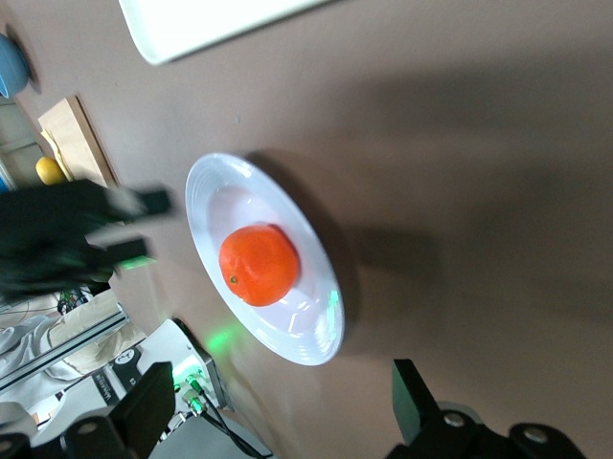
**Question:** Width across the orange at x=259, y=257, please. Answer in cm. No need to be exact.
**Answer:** ~7 cm.

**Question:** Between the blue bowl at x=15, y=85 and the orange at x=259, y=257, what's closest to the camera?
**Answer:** The orange.

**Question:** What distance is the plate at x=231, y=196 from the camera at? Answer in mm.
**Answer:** ~352 mm.

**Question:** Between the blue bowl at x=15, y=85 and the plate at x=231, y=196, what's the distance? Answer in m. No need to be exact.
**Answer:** ~0.73 m.

